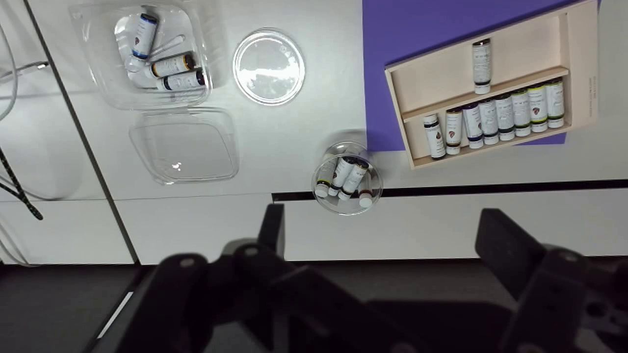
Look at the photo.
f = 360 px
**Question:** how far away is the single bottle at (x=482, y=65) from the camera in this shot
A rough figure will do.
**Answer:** 0.53 metres

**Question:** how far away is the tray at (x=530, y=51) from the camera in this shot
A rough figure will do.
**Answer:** 0.54 metres

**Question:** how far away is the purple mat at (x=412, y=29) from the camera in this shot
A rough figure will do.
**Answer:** 0.54 metres

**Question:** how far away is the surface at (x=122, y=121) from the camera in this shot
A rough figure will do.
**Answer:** 0.66 metres

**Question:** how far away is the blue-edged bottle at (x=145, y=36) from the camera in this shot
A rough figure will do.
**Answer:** 0.56 metres

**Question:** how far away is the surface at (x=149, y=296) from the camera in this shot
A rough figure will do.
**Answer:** 0.09 metres

